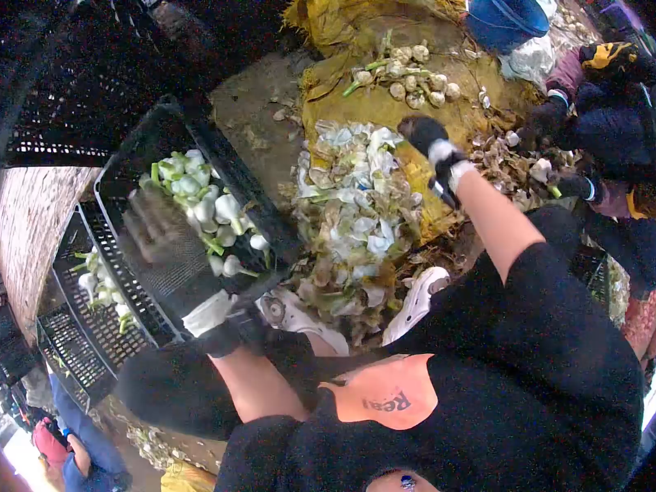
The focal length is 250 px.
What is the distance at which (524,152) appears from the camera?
0.57m

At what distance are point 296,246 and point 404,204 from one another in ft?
0.95

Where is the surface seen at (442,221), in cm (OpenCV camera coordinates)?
(30.7, -6.5, 62.8)

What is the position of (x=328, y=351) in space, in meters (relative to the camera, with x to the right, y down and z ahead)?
(0.003, 0.247, 0.559)

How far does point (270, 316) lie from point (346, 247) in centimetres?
24.8

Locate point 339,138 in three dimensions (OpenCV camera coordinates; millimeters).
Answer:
(28, -260, 571)

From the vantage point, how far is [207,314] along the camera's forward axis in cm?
24.7

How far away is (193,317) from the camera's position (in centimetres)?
24.3

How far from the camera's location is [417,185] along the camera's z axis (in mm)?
608

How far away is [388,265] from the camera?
612 millimetres

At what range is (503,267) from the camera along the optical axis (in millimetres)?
269

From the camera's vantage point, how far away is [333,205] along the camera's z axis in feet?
1.82

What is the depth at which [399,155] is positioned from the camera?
0.59 meters

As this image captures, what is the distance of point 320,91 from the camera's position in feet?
1.88
